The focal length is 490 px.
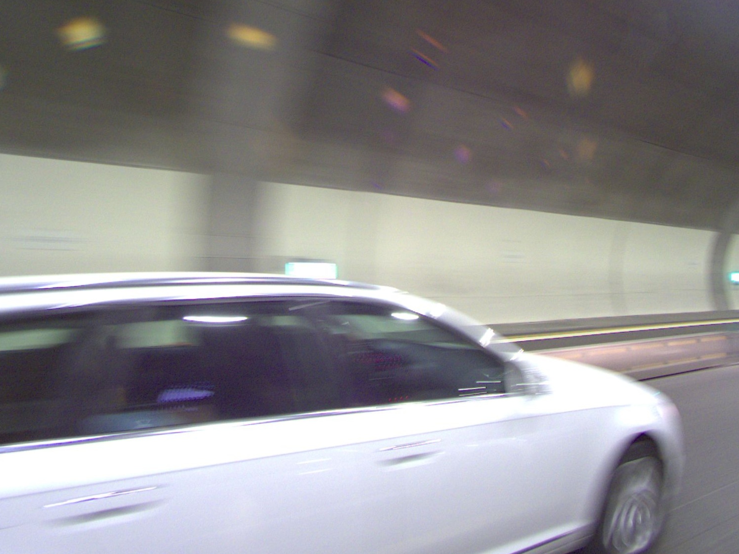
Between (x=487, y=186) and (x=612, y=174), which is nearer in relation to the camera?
(x=487, y=186)

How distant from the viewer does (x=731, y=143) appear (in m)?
16.3

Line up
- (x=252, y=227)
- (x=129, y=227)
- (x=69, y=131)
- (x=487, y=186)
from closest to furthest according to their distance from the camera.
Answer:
1. (x=69, y=131)
2. (x=129, y=227)
3. (x=252, y=227)
4. (x=487, y=186)

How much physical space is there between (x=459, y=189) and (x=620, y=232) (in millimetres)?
7224

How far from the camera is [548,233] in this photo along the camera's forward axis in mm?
14409

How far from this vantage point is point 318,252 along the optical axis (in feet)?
33.8

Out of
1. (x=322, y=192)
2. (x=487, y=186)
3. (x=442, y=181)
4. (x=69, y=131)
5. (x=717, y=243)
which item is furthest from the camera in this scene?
(x=717, y=243)

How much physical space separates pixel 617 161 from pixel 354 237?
856 centimetres

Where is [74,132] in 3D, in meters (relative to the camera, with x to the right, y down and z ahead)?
(-4.66, -2.19, 7.45)

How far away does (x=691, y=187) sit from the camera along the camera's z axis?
56.0ft

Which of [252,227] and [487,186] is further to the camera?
[487,186]

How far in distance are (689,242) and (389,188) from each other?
14.0m

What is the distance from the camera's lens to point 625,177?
15.1 metres

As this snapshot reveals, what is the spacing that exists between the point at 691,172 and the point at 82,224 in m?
17.8

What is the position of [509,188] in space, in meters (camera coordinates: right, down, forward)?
(3.63, -2.23, 12.92)

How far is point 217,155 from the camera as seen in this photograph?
871 centimetres

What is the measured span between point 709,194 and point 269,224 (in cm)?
1662

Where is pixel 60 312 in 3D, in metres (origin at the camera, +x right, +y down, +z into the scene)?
(-0.90, 0.10, 1.38)

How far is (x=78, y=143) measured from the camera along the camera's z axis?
295 inches

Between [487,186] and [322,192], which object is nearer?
[322,192]

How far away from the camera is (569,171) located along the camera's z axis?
13624 millimetres

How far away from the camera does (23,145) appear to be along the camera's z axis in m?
7.14

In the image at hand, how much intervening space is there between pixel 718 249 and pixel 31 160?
2315 cm
